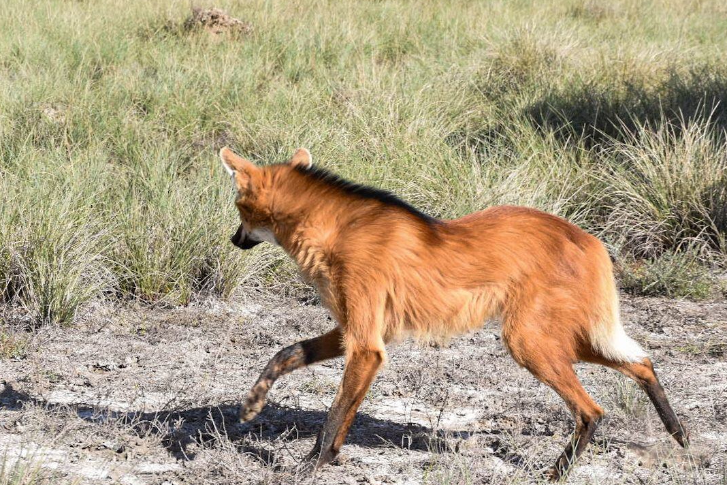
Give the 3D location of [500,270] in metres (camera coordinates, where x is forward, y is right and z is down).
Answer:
(6.14, 0.51, 0.10)

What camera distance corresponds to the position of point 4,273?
9244 millimetres

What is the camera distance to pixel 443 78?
15.7m

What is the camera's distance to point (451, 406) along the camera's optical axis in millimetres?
7567

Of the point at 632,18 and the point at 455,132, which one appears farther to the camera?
the point at 632,18

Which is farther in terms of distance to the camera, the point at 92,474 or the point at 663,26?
the point at 663,26

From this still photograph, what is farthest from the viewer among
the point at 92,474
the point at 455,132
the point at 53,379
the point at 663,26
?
the point at 663,26

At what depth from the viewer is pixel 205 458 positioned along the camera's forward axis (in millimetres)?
6310

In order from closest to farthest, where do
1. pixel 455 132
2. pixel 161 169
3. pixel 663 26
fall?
pixel 161 169, pixel 455 132, pixel 663 26

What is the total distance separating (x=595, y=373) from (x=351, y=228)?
2.53 meters

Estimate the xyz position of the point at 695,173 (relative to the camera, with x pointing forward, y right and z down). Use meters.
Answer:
(11.65, 2.32, -0.48)

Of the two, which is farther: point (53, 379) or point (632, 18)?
point (632, 18)

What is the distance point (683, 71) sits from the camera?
1701 cm

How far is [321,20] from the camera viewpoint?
67.8ft

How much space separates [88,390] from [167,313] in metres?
2.03

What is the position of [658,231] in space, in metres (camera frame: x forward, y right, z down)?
(11.62, 2.06, -0.08)

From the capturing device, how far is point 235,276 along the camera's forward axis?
391 inches

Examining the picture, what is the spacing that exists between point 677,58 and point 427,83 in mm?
4065

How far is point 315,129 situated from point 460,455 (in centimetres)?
689

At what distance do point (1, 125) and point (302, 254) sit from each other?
656 centimetres

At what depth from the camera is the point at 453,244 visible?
20.3ft

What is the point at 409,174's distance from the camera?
39.1 ft

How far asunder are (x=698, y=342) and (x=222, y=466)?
3758mm
